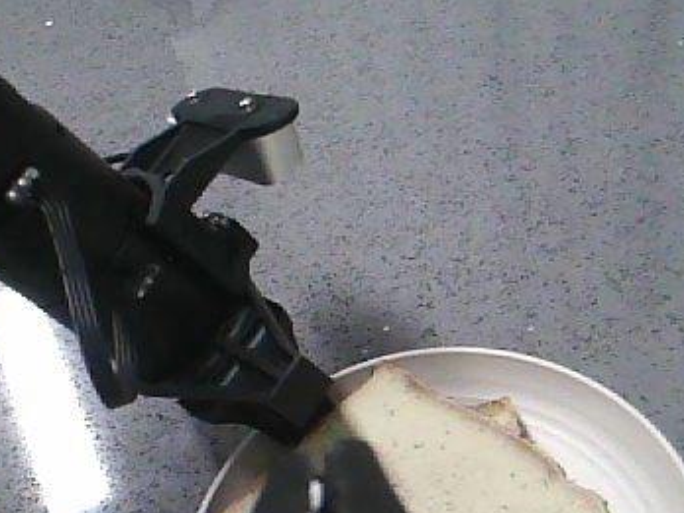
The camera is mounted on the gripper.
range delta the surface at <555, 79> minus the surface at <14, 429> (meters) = 0.14
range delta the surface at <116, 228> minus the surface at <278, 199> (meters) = -0.26
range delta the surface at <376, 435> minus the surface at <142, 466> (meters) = -0.07
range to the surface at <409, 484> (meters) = 0.36
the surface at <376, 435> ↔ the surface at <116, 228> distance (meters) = 0.13
